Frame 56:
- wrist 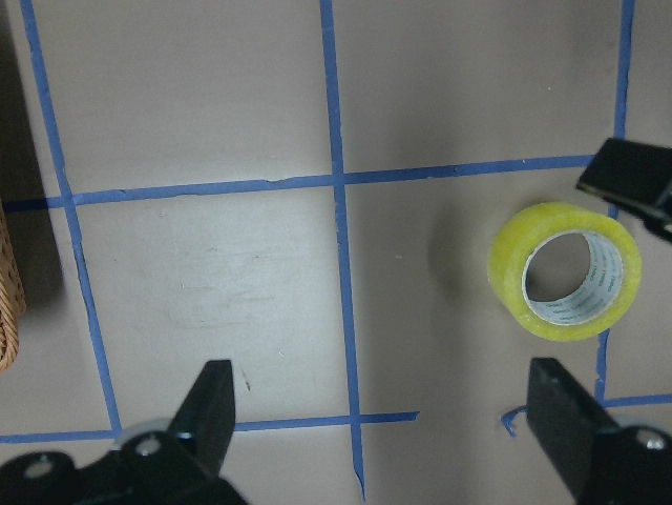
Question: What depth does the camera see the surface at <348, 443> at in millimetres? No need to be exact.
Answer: 493mm

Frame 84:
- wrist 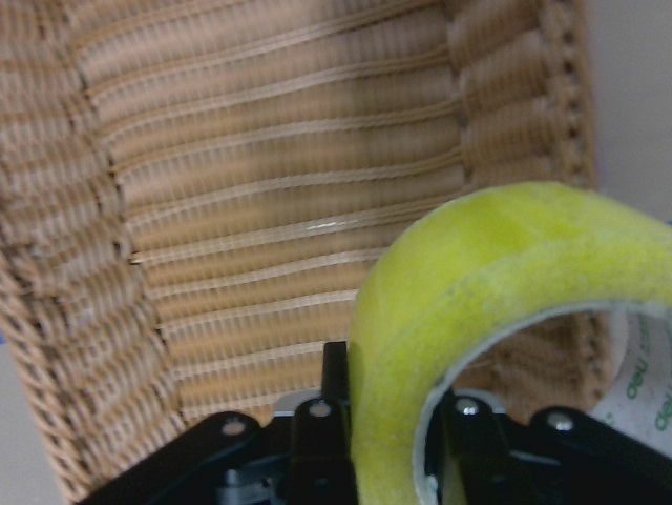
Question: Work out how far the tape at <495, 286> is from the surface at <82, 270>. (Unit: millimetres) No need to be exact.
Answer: 203mm

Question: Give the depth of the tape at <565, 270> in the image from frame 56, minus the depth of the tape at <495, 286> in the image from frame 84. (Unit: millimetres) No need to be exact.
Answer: 349mm

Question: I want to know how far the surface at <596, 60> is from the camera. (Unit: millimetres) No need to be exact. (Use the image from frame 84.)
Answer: 237mm

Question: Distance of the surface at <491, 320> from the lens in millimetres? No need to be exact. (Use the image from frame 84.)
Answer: 104mm

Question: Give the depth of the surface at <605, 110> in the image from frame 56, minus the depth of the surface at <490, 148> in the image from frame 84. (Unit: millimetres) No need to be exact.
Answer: 188mm

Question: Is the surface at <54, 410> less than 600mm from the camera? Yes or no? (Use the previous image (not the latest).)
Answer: yes

